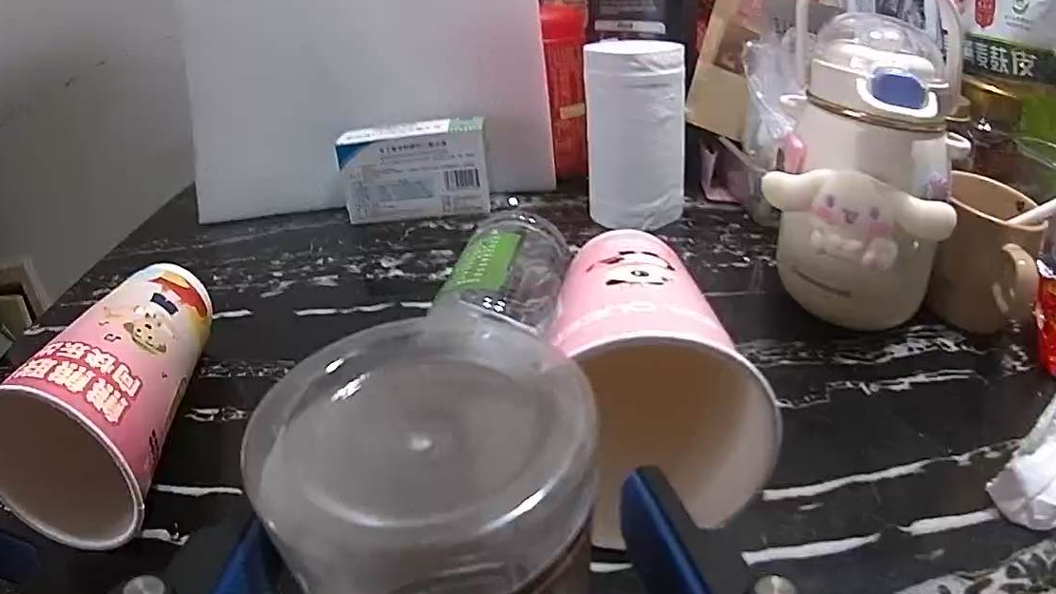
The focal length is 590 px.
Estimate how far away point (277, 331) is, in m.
0.356
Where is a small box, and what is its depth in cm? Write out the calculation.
Location: (414, 170)
Edge pixels: (339, 179), (486, 164)
Size in pixels = √((486 − 339)² + (179 − 164)²) = 148 px
Real size ≈ 12.0 cm
Distance = focal length × real size / size in pixels = 590 × 12.0 / 148 = 47.8 cm
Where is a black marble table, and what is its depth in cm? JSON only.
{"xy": [890, 517], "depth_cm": 17.5}
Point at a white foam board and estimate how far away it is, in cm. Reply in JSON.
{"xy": [357, 61], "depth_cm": 46.5}
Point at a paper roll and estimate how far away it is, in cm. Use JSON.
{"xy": [633, 132], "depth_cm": 37.4}
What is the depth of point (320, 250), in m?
0.451
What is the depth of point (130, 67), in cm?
68.1
